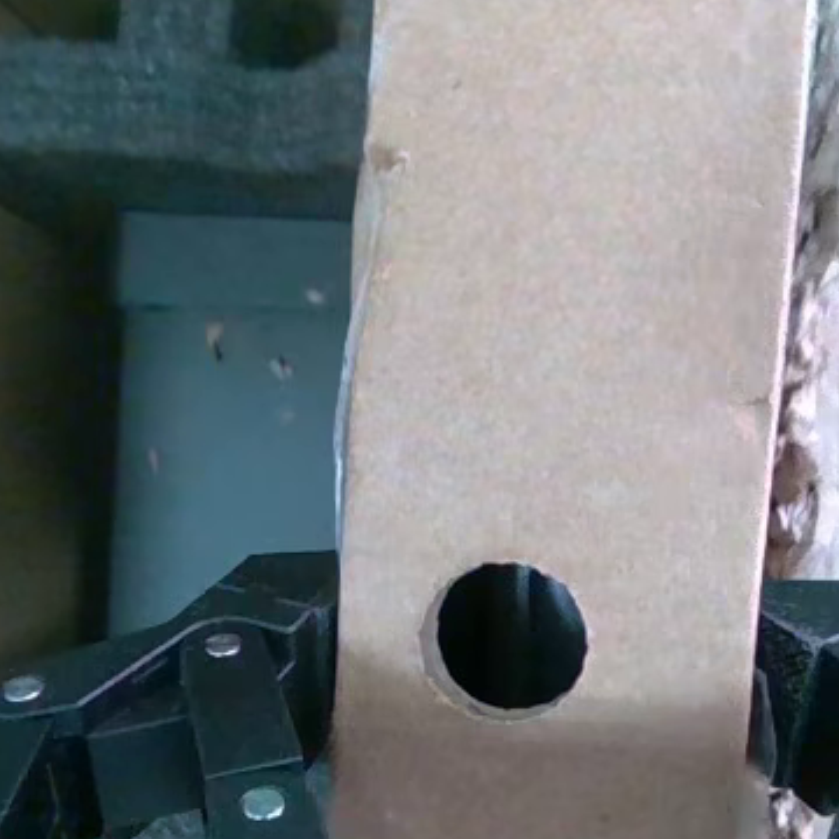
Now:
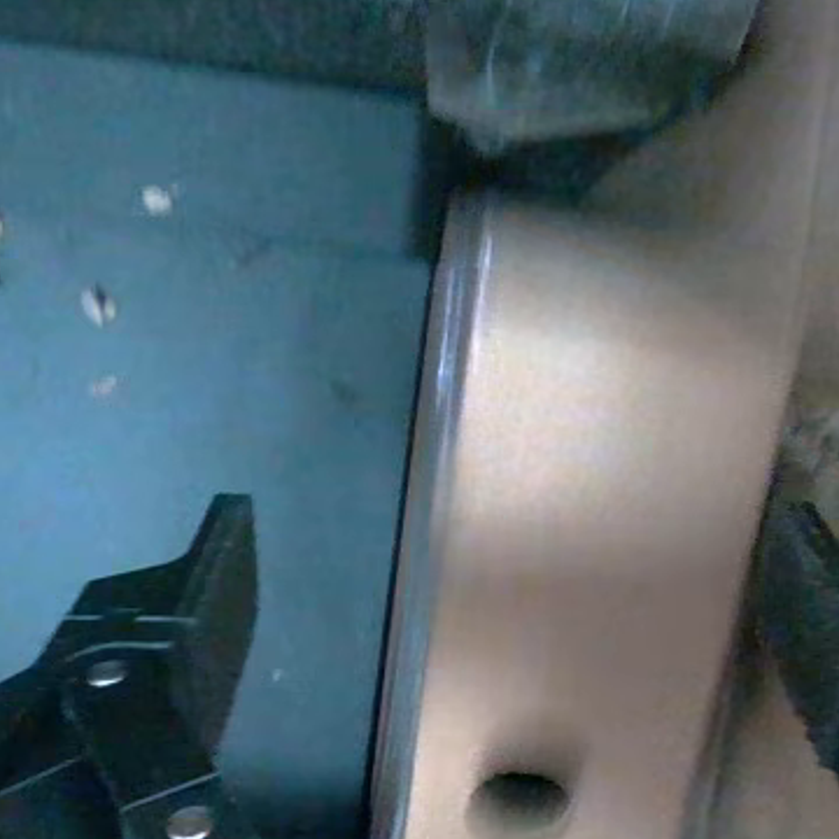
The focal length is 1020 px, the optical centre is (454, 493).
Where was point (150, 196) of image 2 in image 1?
[311, 295]
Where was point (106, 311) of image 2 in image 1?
[286, 370]
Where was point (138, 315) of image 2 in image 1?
[307, 372]
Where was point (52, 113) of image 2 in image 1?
[254, 253]
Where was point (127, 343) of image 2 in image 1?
[300, 390]
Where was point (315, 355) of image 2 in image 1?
hidden
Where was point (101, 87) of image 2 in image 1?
[282, 236]
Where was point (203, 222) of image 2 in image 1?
[343, 308]
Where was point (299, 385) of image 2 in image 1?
hidden
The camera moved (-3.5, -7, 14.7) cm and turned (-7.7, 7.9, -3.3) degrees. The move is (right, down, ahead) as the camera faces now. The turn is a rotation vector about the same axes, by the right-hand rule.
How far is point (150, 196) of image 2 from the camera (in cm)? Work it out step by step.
In image 1: (311, 295)
Lens distortion: small
Corrected for the turn = (311, 295) rotated by (7.7, -7.9, 3.3) degrees = (172, 127)
Shift in y = 127 - 196 = -69 px
Pixels from centre = 127 - 493 = -366 px
Depth = (focal length * move down - pixels from centre * move ahead) / shift = (1020 * (-7) - (-366) * 14.7) / (-69) = (-7140 - (-5380.2)) / (-69) = -1759.8 / (-69) = 25.5 cm
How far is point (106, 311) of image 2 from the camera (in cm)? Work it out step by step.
In image 1: (286, 370)
Lens distortion: small
Corrected for the turn = (286, 370) rotated by (7.7, -7.9, 3.3) degrees = (142, 207)
Shift in y = 207 - 311 = -104 px
Pixels from centre = 207 - 493 = -286 px
Depth = (focal length * move down - pixels from centre * move ahead) / shift = (1020 * (-7) - (-286) * 14.7) / (-104) = (-7140 - (-4204.2)) / (-104) = -2935.8 / (-104) = 28.2 cm
